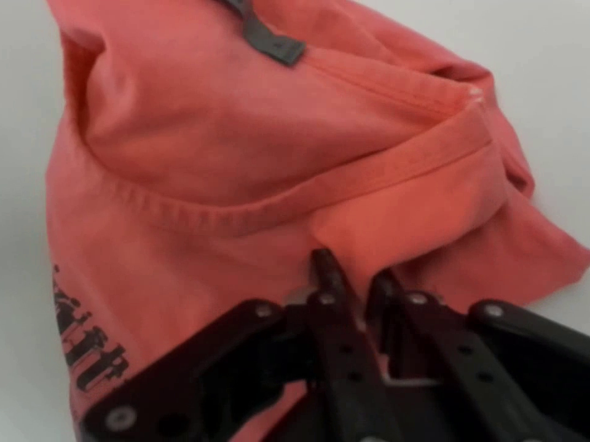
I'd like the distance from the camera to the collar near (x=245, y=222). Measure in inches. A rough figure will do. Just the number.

6

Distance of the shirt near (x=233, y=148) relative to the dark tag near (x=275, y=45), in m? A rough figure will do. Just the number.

0.04

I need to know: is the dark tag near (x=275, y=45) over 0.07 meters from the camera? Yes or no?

Yes

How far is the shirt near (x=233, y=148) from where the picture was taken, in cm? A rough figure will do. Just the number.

14

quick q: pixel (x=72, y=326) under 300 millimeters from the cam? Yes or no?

Yes

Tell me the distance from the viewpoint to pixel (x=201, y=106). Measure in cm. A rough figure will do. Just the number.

14

